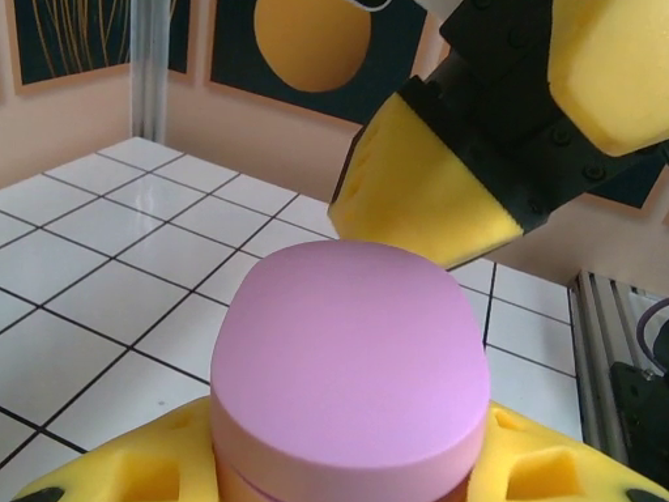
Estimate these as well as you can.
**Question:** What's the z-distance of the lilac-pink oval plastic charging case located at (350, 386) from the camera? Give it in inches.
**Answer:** ~2.6 inches.

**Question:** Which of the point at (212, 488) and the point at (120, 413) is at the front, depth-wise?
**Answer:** The point at (212, 488).

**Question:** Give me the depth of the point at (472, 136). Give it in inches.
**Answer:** ~6.4 inches.

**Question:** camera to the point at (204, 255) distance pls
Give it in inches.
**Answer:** ~23.3 inches.

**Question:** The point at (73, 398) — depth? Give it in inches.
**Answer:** ~15.5 inches.

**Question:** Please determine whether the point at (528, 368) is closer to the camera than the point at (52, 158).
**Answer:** Yes.

